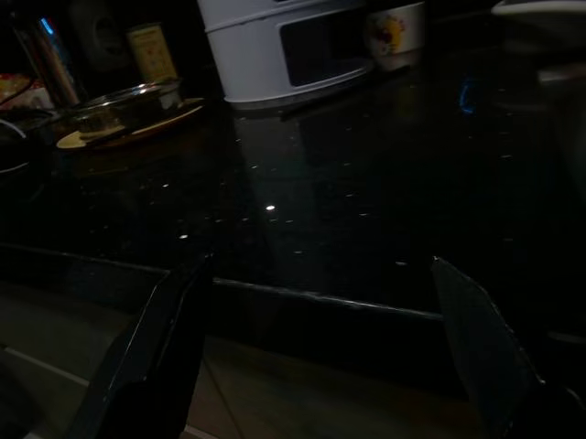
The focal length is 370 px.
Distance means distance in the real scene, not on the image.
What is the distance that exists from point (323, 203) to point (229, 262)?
0.069 m

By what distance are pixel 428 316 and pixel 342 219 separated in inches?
3.30

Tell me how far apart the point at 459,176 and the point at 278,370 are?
0.157 m

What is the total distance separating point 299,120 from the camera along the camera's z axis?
416mm

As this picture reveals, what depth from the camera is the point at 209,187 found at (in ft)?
0.942

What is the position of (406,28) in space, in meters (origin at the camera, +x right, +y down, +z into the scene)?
(0.166, -0.267, 0.534)

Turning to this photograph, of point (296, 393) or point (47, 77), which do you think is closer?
point (296, 393)

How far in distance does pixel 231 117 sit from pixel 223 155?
0.175 m

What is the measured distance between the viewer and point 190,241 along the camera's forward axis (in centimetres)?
20.5

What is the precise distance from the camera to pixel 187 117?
0.521 m

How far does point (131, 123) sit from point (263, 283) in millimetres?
417

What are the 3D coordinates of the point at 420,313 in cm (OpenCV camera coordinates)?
(4.3, 3.4, 12.3)

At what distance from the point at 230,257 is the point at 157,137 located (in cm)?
35.9

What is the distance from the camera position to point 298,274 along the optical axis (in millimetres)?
160

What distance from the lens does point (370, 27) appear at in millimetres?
558

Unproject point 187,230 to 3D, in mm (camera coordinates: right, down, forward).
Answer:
(-62, 11, 220)

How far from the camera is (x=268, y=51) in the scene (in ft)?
1.567

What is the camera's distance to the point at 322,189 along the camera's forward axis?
0.238 metres

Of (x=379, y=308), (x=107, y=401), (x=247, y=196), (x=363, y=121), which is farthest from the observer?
(x=363, y=121)

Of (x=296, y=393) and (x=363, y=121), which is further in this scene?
(x=363, y=121)

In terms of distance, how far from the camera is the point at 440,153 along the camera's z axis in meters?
0.234

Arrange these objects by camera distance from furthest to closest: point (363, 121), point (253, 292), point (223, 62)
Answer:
1. point (223, 62)
2. point (363, 121)
3. point (253, 292)

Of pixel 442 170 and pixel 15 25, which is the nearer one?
pixel 442 170
